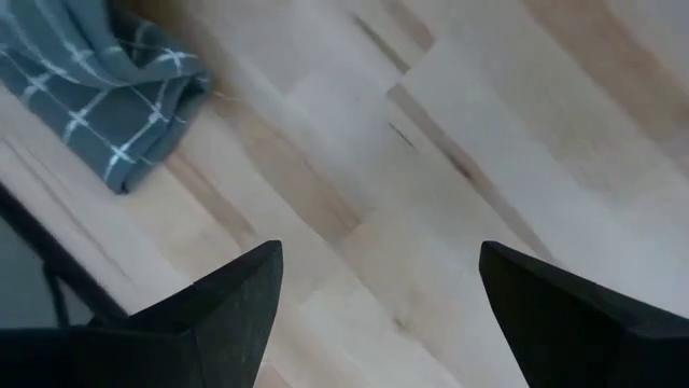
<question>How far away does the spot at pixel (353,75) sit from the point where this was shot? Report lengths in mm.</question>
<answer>208mm.</answer>
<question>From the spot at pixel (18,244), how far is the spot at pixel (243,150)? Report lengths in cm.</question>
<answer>18cm.</answer>
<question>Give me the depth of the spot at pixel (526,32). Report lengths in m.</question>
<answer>0.19m.</answer>
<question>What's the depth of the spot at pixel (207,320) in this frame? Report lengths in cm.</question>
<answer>6cm.</answer>
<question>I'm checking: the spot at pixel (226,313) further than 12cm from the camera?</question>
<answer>No.</answer>
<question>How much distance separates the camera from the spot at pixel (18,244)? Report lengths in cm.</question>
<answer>25cm.</answer>
